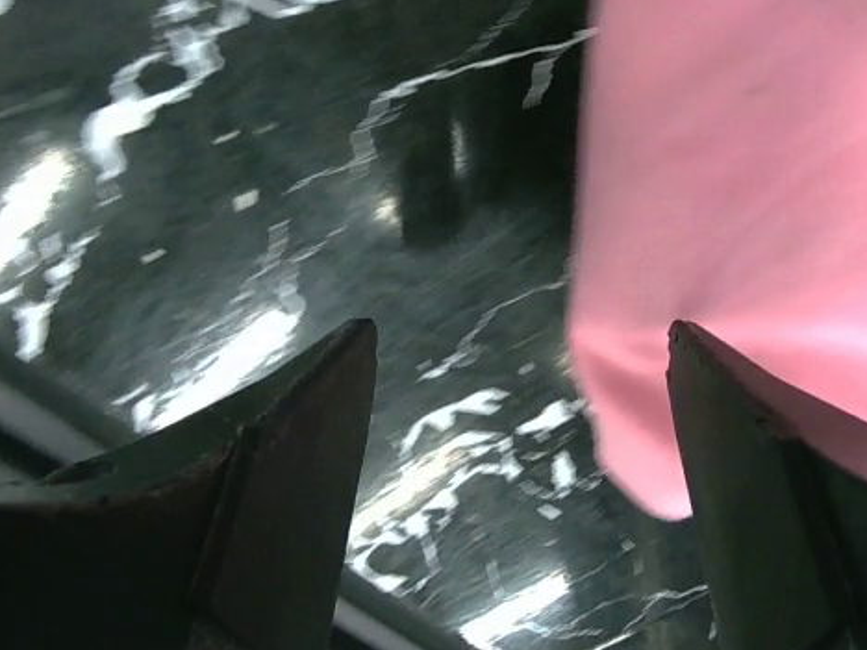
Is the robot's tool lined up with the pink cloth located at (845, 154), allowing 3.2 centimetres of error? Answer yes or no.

No.

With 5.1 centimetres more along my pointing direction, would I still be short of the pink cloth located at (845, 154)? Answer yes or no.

No.

